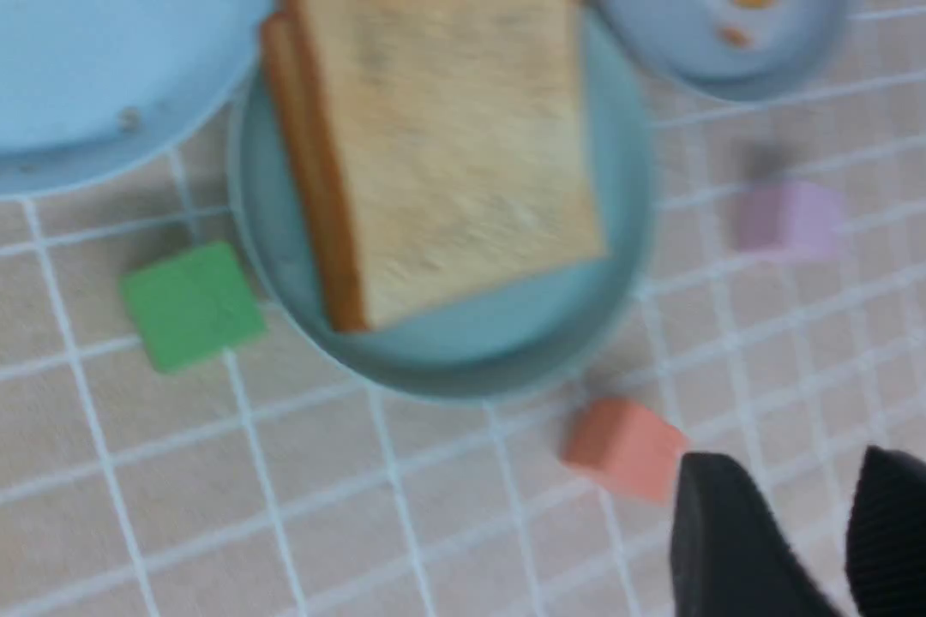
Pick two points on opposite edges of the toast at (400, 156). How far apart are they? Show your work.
Actual size ≈ 11.2 cm
Opposite edges: (291, 169), (584, 136)
Apparent size = sqrt((584 - 291)^2 + (169 - 136)^2) = 295 px
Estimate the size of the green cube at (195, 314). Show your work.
Actual size ≈ 3.3 cm
Opposite edges: (172, 258), (211, 354)
Apparent size = sqrt((211 - 172)^2 + (354 - 258)^2) = 104 px
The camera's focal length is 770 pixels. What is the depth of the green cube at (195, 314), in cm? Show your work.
Depth = focal length * actual size / apparent size = 770 * 3.3 / 104 = 24.4 cm
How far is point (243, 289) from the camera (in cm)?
25.3
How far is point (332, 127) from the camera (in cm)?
24.1
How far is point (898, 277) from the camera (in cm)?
46.2
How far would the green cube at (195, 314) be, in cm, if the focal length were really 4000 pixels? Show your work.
Depth = focal length * actual size / apparent size = 4000 * 3.3 / 104 = 126.9 cm
